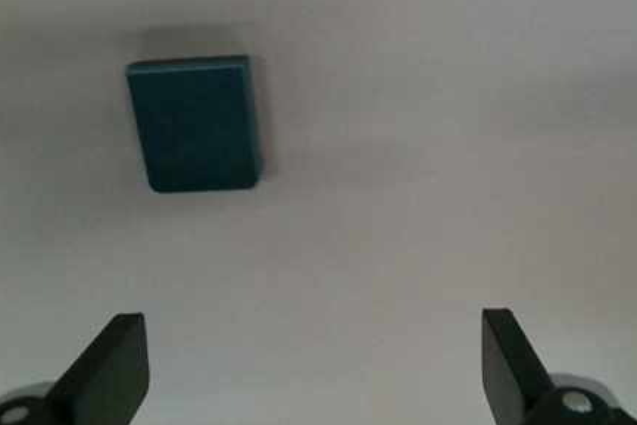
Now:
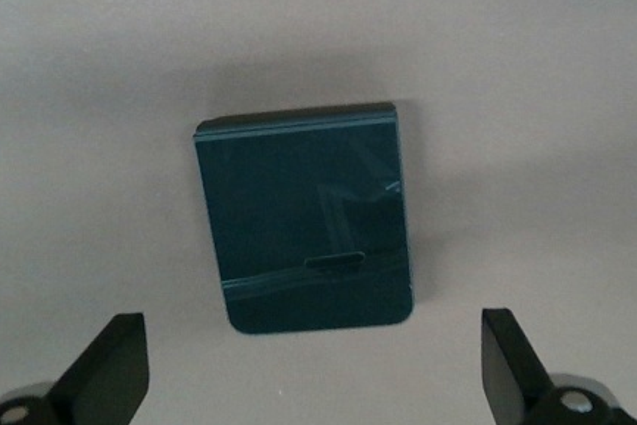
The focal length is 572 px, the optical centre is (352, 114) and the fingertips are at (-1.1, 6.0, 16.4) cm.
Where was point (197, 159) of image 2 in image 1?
[129, 88]
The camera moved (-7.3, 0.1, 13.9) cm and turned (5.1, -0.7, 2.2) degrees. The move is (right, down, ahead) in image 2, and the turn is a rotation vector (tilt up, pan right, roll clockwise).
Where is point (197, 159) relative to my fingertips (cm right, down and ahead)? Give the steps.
Same point in image 1: (129, 88)
Lens distortion: small
Corrected for the turn = (129, 88) rotated by (-5.1, 0.7, -2.2) degrees = (137, 147)
Disparity in x = 137 - 197 = -60 px
Pixels from centre = 137 - 352 = -215 px
Depth = (focal length × move right - pixels from centre × move ahead) / disparity = (572 × (-7.3) - (-215) × 13.9) / (-60) = (-4175.6 - (-2988.5)) / (-60) = -1187.1 / (-60) = 19.8 cm
Right of the camera = (x - centre x) × depth / focal length = (197 - 352) × 19.8 / 572 = -5.4 cm
Down from the camera = (y - centre y) × depth / focal length = (159 - 114) × 19.8 / 572 = 1.6 cm
Offset = (right, down, depth) - fingertips = (-5.4, 1.6, 19.8) - (-1.1, 6.0, 16.4) = (-4.3, -4.4, 3.4) cm
Would the fingertips close on that exact spot? no
